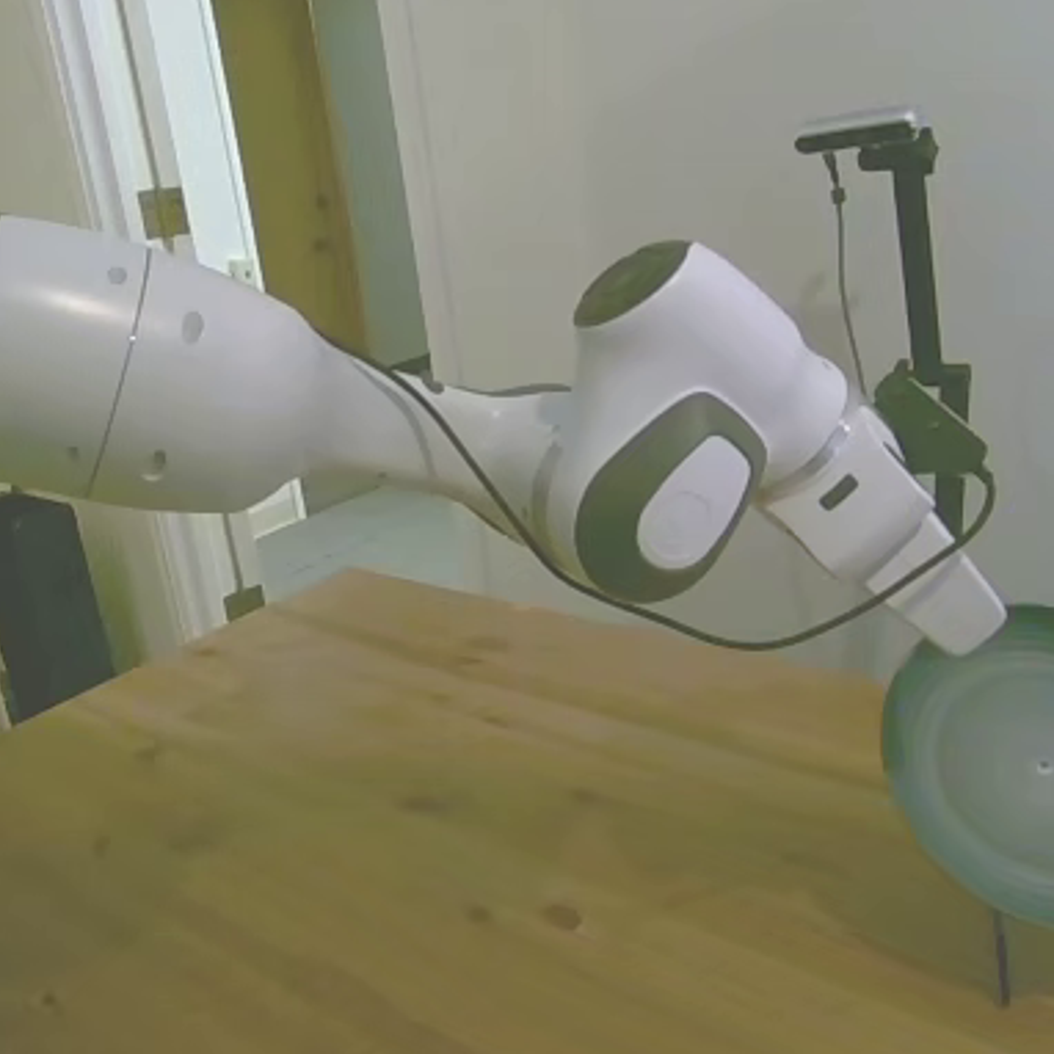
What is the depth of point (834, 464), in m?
0.563
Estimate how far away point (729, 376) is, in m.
0.533
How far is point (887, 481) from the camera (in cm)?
54.0
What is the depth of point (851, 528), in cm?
54.2
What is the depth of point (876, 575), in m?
0.548
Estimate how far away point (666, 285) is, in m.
0.520
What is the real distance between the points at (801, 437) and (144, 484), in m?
0.321
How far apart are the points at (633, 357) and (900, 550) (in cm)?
16.8
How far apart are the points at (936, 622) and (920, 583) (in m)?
0.024
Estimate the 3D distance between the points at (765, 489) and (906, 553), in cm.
7.8
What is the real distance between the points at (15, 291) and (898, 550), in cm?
41.8
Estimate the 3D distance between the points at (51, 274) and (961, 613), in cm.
44.9
